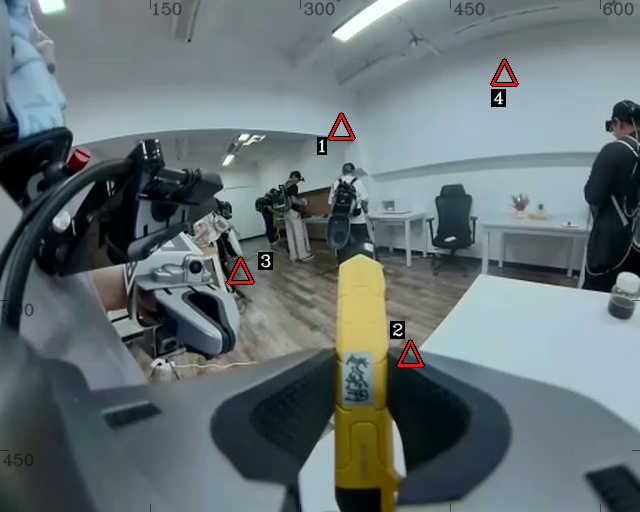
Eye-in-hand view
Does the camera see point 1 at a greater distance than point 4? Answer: yes
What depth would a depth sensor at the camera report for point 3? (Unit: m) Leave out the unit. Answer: 3.97
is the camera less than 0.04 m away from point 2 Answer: no
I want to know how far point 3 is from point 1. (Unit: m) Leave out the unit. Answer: 3.14
